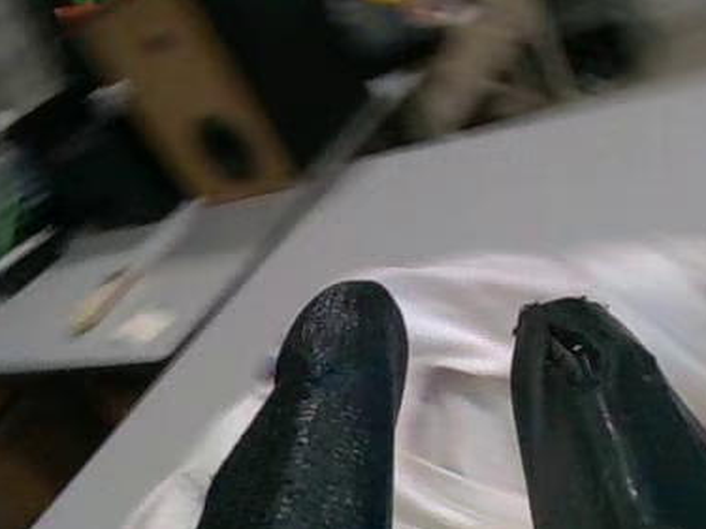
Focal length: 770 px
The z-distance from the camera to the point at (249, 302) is 86.0 centimetres.
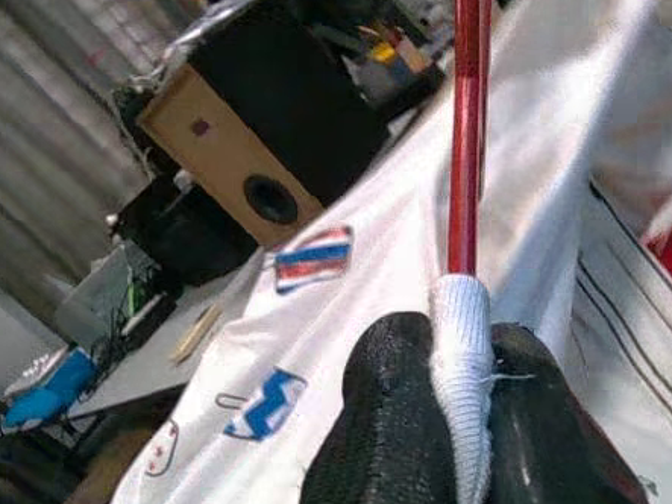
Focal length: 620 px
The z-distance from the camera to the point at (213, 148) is 112.6 centimetres.
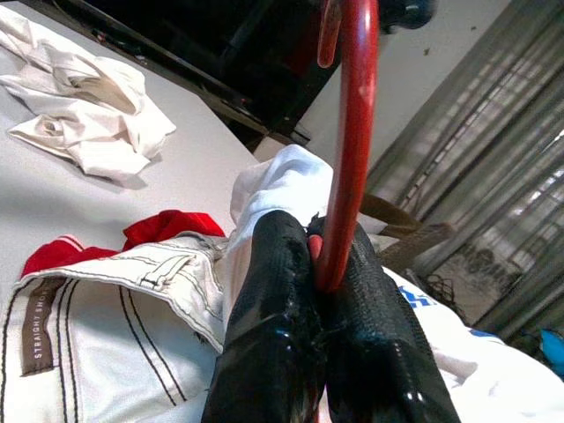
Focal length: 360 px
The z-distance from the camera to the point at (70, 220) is 32.6 centimetres.
